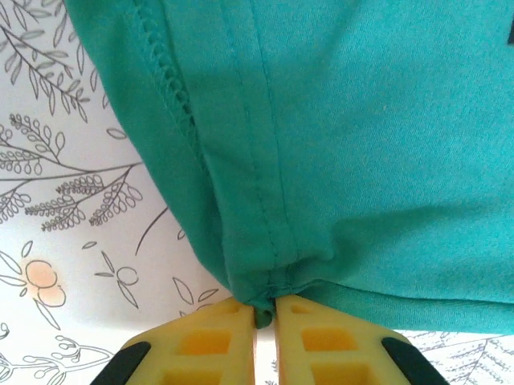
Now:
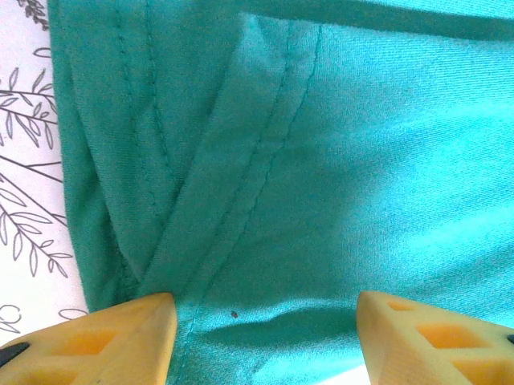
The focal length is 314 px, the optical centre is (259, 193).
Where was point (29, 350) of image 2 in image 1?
on the gripper
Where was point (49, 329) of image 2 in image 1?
on the gripper
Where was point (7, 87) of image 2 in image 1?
out of view
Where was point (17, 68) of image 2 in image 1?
out of view
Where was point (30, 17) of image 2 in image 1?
out of view
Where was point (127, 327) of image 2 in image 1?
on the gripper
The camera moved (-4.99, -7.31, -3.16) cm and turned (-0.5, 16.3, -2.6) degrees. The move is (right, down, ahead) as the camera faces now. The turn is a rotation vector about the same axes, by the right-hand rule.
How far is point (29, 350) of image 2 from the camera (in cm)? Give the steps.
In image 1: it moves with the camera, so can't triangulate
Depth by eye ≈ 6.2 cm
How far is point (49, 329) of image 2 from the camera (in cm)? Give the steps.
In image 1: it moves with the camera, so can't triangulate
Depth by eye ≈ 7.0 cm
